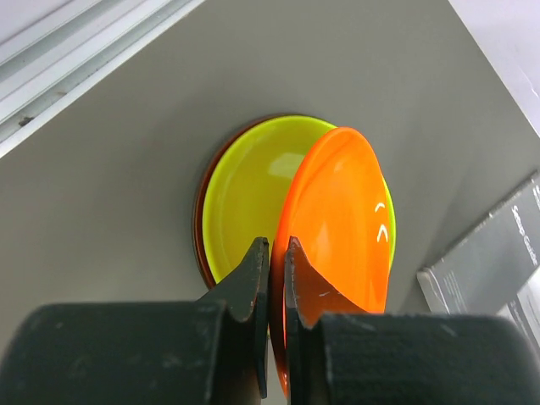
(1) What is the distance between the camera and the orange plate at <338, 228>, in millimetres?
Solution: 196 millimetres
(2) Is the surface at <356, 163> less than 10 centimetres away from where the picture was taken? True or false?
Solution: false
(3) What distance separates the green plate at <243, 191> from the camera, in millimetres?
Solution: 210 millimetres
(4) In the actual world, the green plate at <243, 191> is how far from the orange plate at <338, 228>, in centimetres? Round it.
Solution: 6 centimetres
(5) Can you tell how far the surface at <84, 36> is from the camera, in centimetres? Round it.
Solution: 22 centimetres
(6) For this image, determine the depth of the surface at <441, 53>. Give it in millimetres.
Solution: 348 millimetres
